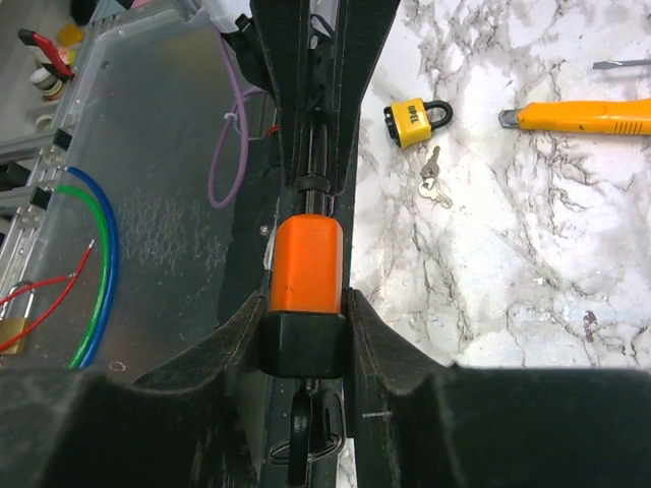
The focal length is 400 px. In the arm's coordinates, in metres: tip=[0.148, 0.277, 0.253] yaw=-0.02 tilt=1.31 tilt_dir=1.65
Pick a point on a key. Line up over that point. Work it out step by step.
Key: pixel (428, 188)
Going straight down, the gripper lands at: (415, 371)
Error right in the picture ≈ 0.031 m
Error up in the picture ≈ 0.180 m
Picture right, in the arm's axes = (cos(yaw), sin(yaw)) = (cos(-0.02), sin(-0.02)) = (1.000, -0.020)
Picture up, in the arm's axes = (-sin(yaw), cos(yaw)) = (0.020, 1.000)
Move = error right × picture right + error up × picture up = 0.031 × (1.000, -0.020) + 0.180 × (0.020, 1.000) = (0.035, 0.179) m
New position = tip + move = (0.148, 0.277) + (0.035, 0.179) = (0.183, 0.456) m
Distance to move = √(0.035² + 0.179²) = 0.182 m
Lined up already (within 0.02 m)? 0.182 ≥ 0.02, so no
